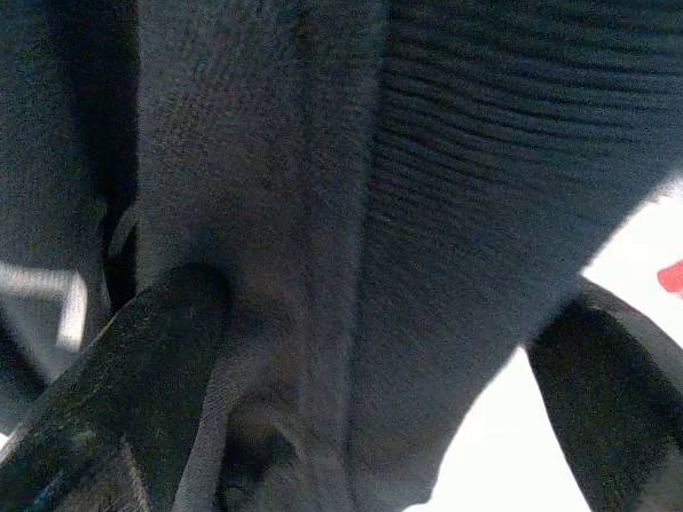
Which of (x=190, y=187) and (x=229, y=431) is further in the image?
(x=229, y=431)

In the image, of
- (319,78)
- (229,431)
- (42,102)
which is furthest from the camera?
(229,431)

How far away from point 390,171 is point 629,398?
0.160ft

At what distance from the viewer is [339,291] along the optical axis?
0.247 feet

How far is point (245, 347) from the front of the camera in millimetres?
96

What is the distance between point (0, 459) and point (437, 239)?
0.06m

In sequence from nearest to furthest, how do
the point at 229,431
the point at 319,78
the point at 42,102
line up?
the point at 319,78
the point at 42,102
the point at 229,431

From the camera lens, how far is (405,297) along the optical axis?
0.07m

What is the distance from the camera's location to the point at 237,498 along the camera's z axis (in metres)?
0.13

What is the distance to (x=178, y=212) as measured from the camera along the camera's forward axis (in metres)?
0.09

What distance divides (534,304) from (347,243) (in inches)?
1.24

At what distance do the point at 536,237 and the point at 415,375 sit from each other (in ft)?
0.10

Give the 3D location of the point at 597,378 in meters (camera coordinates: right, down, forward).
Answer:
(0.041, 0.020, 0.073)

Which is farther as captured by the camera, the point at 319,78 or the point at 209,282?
the point at 209,282

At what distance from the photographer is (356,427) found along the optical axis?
9.6 centimetres

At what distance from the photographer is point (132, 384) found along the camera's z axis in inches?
2.42

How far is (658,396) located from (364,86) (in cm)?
5.8

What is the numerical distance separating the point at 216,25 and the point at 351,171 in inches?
1.02

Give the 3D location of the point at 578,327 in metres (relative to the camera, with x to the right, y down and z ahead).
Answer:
(0.040, 0.012, 0.077)

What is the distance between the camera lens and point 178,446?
7.1 centimetres

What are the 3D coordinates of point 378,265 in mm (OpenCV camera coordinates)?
(6, 1, 70)

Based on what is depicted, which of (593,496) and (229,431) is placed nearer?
(593,496)

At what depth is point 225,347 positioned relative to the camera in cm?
9.7
